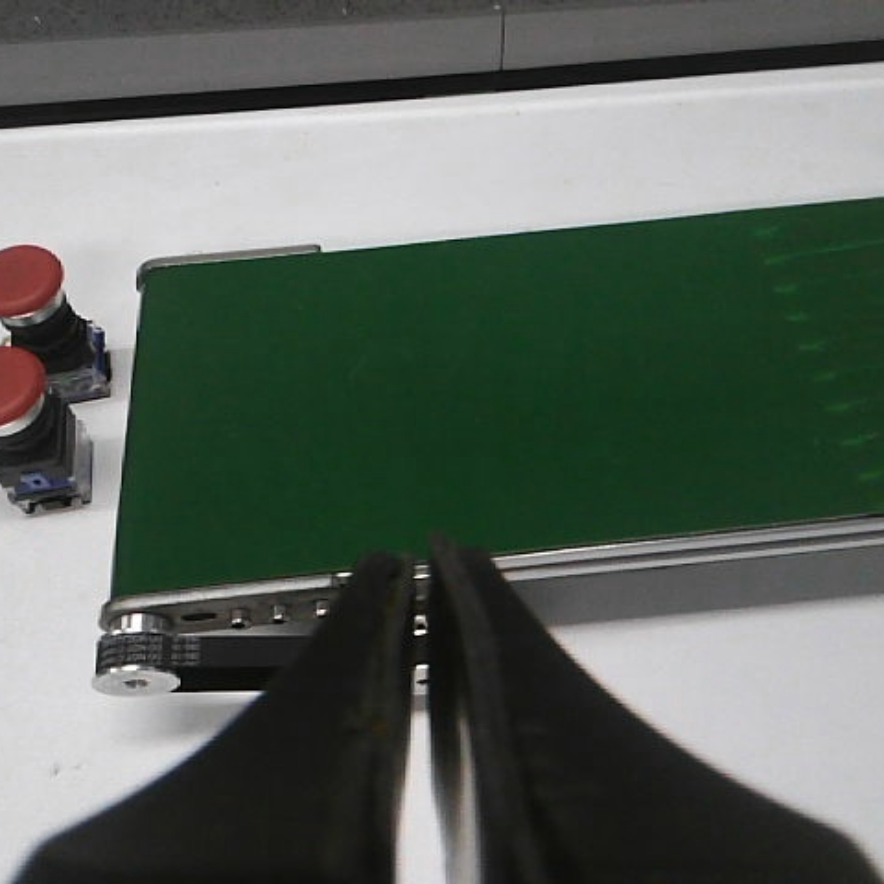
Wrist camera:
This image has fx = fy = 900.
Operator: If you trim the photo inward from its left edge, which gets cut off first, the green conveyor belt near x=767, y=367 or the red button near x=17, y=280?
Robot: the red button
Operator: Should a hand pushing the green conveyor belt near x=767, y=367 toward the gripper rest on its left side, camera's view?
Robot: no
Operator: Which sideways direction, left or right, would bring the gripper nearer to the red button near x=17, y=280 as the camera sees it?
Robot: left
